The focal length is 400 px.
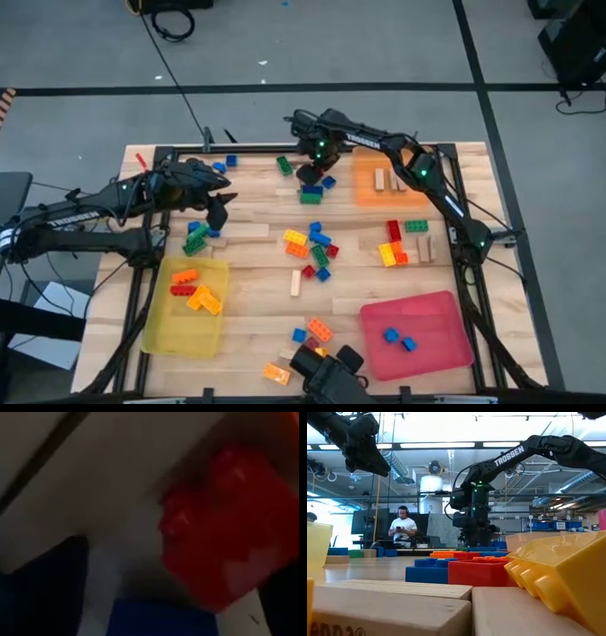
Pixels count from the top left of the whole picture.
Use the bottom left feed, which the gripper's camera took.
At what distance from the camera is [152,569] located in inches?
5.01

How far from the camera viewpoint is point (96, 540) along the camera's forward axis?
109mm

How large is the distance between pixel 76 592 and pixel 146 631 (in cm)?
2.7

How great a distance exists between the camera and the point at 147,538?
0.405 ft

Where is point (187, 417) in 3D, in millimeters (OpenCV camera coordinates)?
(9, -26, 94)

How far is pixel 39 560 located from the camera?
0.291ft

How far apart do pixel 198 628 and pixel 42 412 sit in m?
0.073

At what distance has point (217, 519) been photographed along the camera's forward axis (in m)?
0.089

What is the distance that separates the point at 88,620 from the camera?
13.7 cm

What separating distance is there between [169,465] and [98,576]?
0.049 meters

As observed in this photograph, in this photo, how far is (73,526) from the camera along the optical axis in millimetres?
108

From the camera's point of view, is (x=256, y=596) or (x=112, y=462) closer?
(x=112, y=462)

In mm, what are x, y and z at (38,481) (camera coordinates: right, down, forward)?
(-29, -11, 103)

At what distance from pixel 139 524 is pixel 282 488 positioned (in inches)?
1.92

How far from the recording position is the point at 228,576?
92 millimetres

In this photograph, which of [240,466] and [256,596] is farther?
[256,596]

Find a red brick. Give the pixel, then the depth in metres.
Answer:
(237, 529), 0.089 metres

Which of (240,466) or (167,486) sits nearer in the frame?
(240,466)
